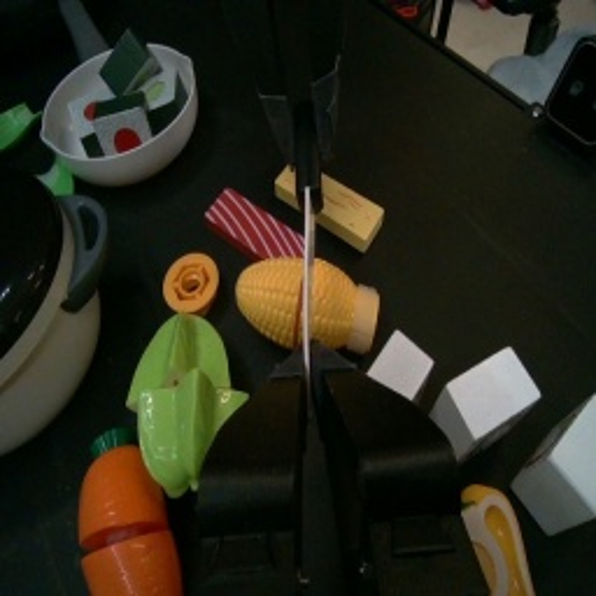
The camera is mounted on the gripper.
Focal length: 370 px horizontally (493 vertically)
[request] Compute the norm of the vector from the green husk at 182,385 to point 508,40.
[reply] about 220.6 cm
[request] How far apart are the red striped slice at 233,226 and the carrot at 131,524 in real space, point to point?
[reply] about 14.2 cm
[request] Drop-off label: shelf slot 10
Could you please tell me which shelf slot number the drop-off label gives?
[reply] Slot 10
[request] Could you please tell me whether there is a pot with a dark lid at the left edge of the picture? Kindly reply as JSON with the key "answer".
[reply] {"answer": "yes"}
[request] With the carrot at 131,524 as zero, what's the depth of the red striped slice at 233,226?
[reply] about 9.3 cm
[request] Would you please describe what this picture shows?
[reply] A black gripper reaches over a dark table scattered with colourful toy food, with pale blocks, a bowl and a pot around it.
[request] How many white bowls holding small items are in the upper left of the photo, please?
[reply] Just one
